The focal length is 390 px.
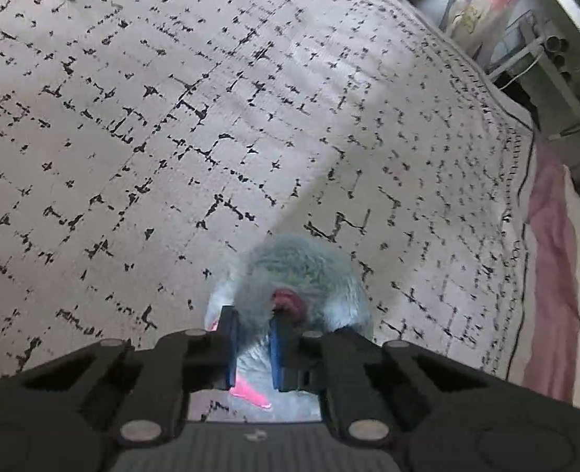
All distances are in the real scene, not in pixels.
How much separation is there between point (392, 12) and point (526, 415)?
1.604 ft

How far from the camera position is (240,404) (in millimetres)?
198

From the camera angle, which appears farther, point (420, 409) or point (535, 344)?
point (535, 344)

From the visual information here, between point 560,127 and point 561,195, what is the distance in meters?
0.49

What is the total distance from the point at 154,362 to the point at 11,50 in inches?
9.88

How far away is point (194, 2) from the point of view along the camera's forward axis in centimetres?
28.7

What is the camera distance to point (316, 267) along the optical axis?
0.515ft

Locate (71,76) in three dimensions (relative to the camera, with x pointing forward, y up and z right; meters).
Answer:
(0.213, 0.106, -0.143)

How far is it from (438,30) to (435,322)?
41.8 centimetres

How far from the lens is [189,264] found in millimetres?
211

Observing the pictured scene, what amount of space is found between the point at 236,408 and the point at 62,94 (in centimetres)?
21.9

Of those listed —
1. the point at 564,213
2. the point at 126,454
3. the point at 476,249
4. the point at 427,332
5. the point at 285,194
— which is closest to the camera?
the point at 126,454

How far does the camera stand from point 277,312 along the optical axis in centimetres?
14.0

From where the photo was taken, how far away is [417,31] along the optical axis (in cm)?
43.4

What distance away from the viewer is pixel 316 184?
268 millimetres

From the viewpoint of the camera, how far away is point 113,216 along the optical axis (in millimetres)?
200

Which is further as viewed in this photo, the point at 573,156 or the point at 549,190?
the point at 573,156

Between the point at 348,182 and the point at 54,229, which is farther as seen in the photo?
the point at 348,182

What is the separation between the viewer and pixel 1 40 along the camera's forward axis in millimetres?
194

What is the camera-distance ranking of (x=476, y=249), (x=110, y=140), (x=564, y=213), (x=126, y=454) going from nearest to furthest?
(x=126, y=454) < (x=110, y=140) < (x=476, y=249) < (x=564, y=213)

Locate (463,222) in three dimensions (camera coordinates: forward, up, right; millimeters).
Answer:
(345, 12, 165)

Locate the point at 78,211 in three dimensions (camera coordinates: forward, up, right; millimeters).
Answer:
(193, 13, -116)

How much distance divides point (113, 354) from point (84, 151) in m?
0.17
